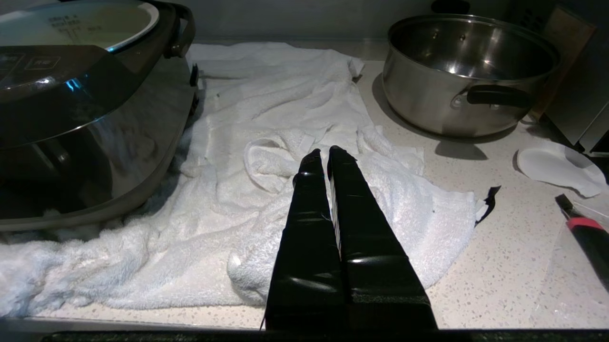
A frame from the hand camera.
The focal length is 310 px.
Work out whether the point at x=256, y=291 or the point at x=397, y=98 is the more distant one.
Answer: the point at x=397, y=98
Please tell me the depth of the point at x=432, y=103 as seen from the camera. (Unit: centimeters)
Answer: ~45.6 cm
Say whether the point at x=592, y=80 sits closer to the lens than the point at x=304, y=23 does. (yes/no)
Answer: yes
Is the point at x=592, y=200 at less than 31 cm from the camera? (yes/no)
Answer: no
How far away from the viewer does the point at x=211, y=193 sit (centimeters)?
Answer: ~39.4 cm
